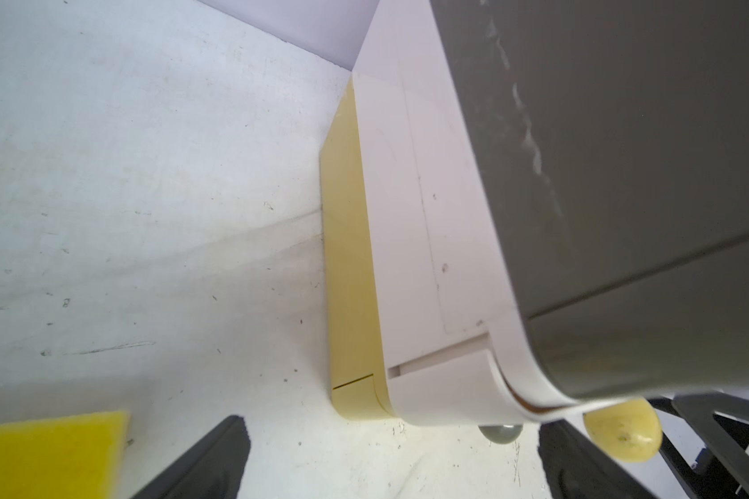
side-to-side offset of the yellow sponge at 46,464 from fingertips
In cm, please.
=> left: 12.7 cm
